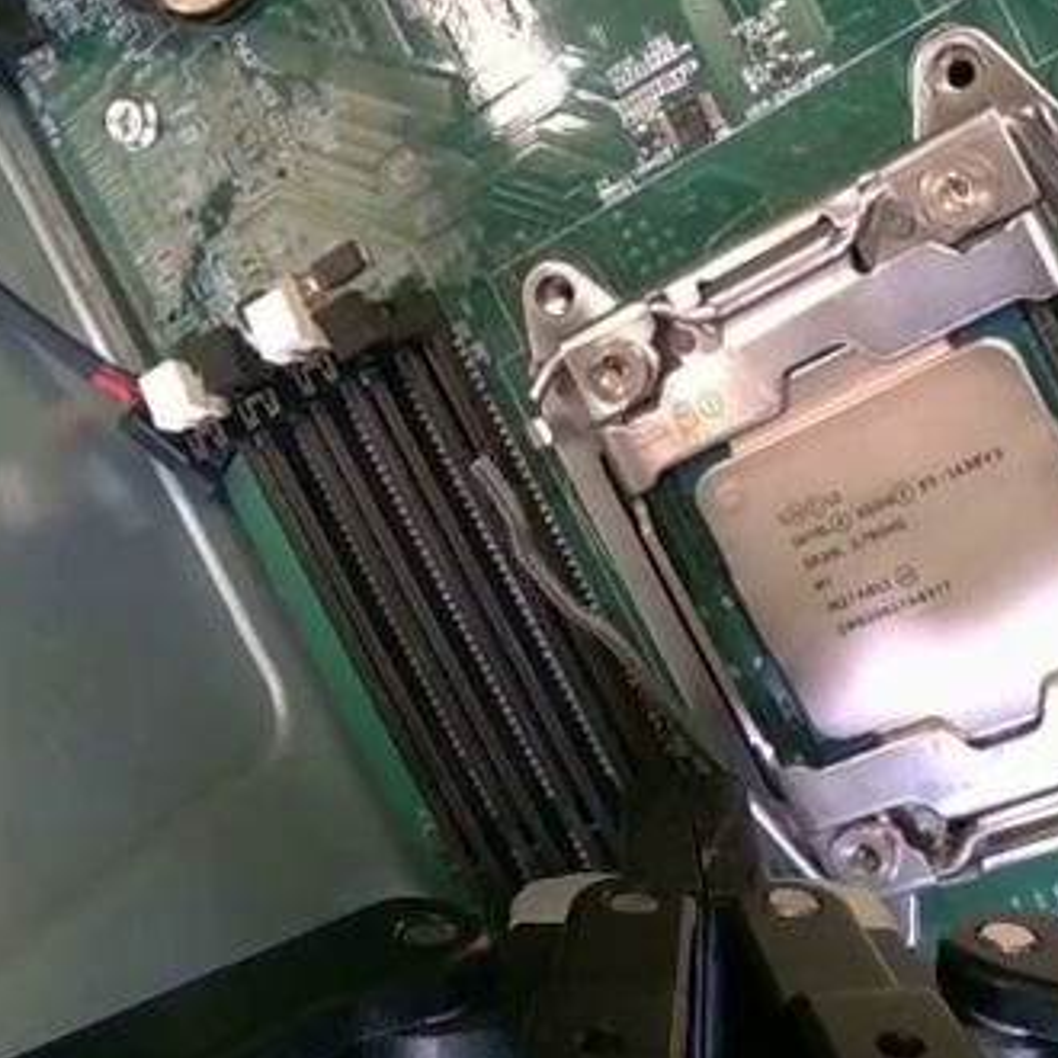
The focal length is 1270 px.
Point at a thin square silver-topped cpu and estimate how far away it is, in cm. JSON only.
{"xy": [931, 546], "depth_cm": 14.8}
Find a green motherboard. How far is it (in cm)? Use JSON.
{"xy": [338, 136], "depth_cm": 17.2}
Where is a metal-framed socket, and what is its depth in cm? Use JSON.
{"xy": [623, 370], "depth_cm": 15.9}
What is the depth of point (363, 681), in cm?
18.5
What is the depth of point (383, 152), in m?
0.170
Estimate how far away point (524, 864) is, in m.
0.184
